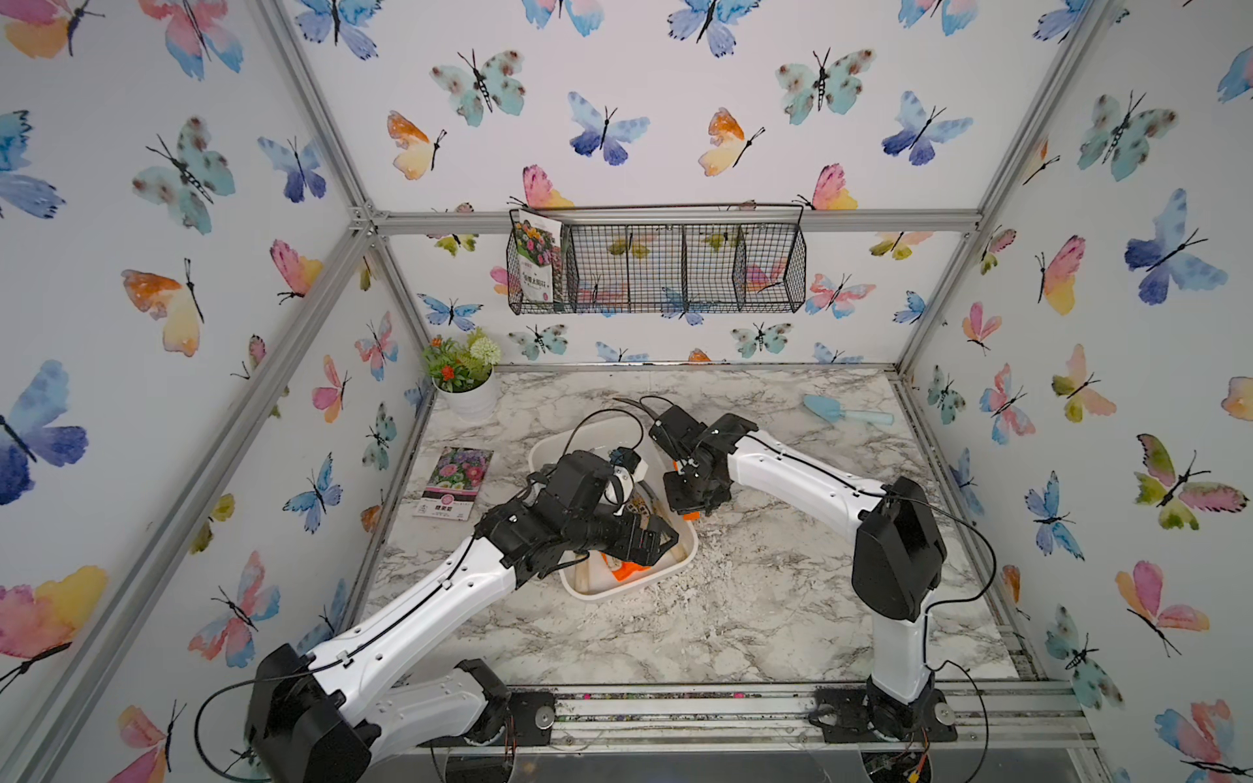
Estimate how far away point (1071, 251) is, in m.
0.77
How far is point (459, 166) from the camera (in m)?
0.90
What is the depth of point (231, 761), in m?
0.66
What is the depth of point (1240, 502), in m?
0.55
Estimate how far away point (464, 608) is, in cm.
47.9
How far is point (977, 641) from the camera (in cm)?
82.8
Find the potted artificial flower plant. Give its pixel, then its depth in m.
(463, 376), 1.022 m
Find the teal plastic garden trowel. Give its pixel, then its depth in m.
(831, 408), 1.152 m
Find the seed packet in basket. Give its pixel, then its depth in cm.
(539, 239), 88.7 cm
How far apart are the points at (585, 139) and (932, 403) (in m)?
0.96
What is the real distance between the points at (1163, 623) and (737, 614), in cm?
56.0
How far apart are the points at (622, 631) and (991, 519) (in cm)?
76.9
